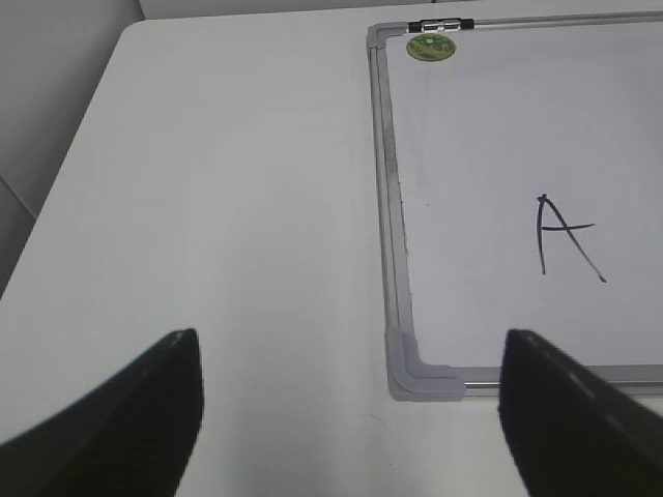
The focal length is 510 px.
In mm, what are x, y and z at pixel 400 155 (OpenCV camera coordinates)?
(65, -72, 482)

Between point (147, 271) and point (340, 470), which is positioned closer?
point (340, 470)

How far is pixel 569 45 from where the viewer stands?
57.2 centimetres

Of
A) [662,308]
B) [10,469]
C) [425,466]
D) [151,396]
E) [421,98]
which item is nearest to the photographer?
[10,469]

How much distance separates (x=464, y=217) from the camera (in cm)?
43.1

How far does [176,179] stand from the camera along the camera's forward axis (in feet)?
1.59

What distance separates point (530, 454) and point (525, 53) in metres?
0.55

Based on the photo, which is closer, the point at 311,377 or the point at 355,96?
the point at 311,377

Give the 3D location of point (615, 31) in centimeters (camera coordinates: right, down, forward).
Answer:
(32.3, -22.7, 58.4)

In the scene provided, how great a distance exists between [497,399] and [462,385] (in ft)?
0.08

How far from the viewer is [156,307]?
0.40 m

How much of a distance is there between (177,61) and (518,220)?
42.8cm

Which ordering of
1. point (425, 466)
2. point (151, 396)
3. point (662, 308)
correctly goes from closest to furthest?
point (151, 396) < point (425, 466) < point (662, 308)

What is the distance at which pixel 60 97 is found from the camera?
0.57 meters

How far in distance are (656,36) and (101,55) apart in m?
0.65

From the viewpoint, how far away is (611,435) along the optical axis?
0.07 meters

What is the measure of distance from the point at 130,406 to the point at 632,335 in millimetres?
367

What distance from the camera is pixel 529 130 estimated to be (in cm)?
49.1

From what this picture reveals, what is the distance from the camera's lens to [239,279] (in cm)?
41.0

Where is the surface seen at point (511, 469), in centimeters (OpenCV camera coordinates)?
(10.9, 14.4, 31.2)

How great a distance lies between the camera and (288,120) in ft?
1.73

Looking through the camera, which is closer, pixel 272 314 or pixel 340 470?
pixel 340 470

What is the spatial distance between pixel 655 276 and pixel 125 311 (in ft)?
1.32
